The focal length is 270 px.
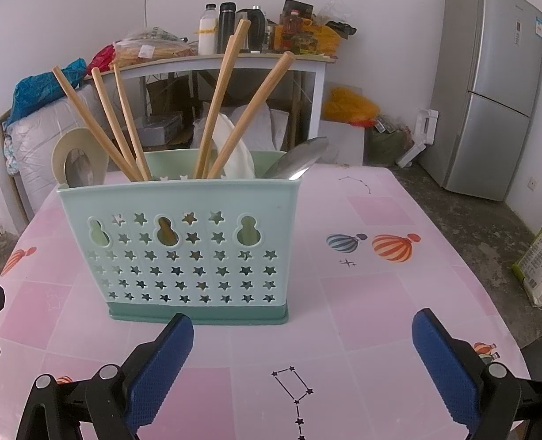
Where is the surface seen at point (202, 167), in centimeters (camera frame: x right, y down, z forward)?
(-5.4, -4.2, 20.9)

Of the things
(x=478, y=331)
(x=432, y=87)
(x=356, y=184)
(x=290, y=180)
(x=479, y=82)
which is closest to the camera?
(x=290, y=180)

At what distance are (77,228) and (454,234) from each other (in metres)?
1.52

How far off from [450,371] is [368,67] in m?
2.22

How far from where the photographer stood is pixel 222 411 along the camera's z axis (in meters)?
0.17

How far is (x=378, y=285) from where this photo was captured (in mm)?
284

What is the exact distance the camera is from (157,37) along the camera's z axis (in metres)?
0.89

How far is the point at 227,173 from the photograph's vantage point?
176mm

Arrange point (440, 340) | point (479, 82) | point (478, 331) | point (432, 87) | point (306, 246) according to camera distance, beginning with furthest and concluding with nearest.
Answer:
point (432, 87) > point (479, 82) > point (306, 246) > point (478, 331) > point (440, 340)

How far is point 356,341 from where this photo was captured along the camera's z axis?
22.3 centimetres

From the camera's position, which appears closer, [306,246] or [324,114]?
[306,246]

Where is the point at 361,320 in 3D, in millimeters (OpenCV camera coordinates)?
(89, 98, 244)

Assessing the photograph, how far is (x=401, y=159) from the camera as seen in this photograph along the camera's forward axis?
74.82 inches

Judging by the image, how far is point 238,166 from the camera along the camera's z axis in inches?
6.81

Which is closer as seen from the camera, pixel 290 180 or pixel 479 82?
pixel 290 180

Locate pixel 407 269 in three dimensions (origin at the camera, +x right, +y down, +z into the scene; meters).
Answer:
(0.171, 0.061, 0.307)

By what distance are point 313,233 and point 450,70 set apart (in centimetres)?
194.6

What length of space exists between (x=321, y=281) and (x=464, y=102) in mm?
1767

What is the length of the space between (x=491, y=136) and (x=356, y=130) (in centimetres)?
96.2

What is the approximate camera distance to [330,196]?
459mm

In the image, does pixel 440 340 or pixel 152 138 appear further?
pixel 152 138

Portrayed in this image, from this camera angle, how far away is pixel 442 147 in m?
1.63

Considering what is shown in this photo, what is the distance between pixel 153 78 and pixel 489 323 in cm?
206.7
